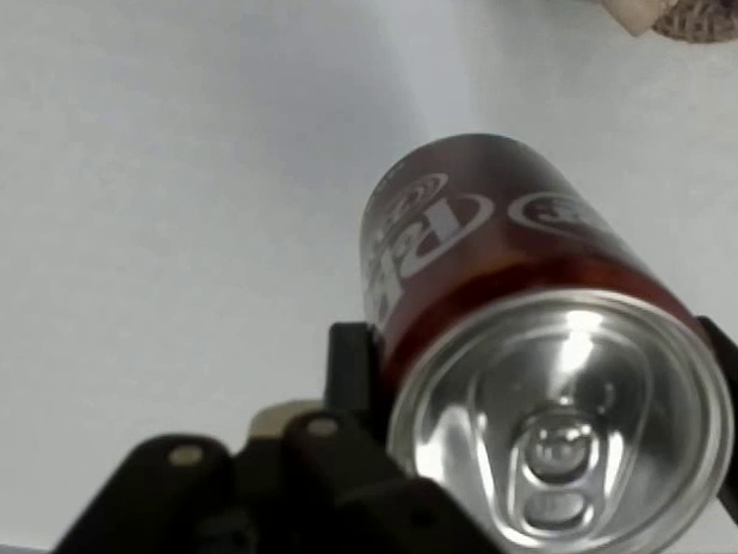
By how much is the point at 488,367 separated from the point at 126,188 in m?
0.21

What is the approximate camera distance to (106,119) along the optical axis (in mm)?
300

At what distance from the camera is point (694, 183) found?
1.018ft

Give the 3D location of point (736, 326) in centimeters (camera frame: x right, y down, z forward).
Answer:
(14.1, 1.9, 33.5)

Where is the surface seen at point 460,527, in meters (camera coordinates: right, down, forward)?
(0.010, 0.026, 0.092)

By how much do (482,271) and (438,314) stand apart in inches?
0.40

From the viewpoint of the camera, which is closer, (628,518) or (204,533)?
(204,533)

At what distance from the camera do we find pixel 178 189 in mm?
310

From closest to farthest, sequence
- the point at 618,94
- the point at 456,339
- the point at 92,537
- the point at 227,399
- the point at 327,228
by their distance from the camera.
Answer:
the point at 92,537 → the point at 456,339 → the point at 618,94 → the point at 327,228 → the point at 227,399

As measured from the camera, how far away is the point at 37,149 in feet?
1.00

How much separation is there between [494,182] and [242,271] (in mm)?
166

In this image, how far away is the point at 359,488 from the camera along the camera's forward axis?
10.4cm

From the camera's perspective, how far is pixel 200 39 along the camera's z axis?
288 millimetres

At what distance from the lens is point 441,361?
5.38 inches

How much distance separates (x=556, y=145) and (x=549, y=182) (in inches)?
5.21

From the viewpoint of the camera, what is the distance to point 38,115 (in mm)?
299

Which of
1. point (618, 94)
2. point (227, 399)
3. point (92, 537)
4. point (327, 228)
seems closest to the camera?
point (92, 537)

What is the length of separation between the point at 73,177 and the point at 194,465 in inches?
8.67

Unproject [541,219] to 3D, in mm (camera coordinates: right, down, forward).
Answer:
(31, -10, 156)

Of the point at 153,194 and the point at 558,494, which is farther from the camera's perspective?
the point at 153,194

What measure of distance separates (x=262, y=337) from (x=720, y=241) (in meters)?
0.17

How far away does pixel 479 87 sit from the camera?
295 millimetres

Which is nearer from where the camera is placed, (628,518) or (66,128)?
(628,518)
